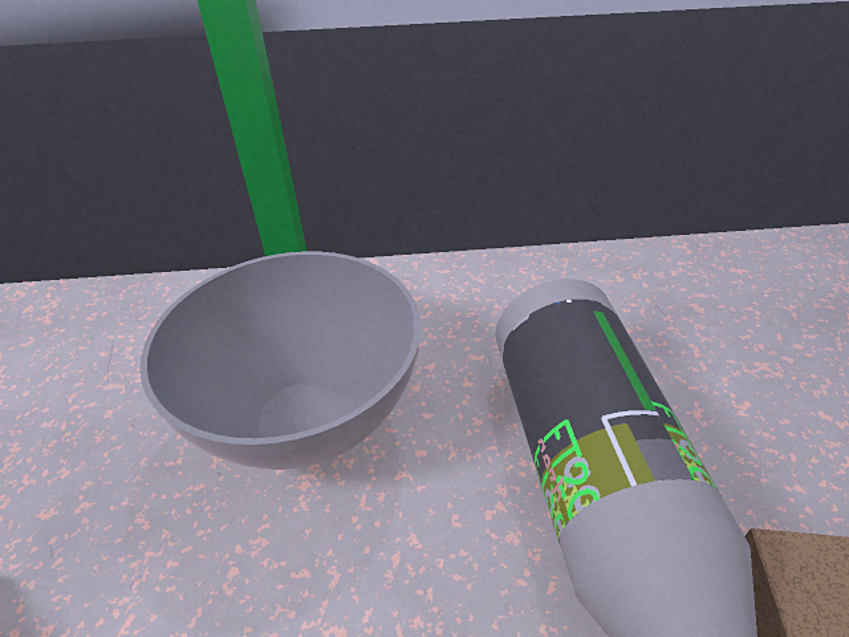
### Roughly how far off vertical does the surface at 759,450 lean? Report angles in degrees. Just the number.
90

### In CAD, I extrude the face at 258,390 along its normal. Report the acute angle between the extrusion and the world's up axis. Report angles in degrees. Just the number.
47

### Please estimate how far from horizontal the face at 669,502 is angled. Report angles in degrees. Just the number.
1

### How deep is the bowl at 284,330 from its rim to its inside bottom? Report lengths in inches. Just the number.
2.3

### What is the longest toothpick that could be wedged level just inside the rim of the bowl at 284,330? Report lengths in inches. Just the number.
4.4

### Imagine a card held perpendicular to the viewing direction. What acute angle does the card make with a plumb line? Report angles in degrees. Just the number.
42

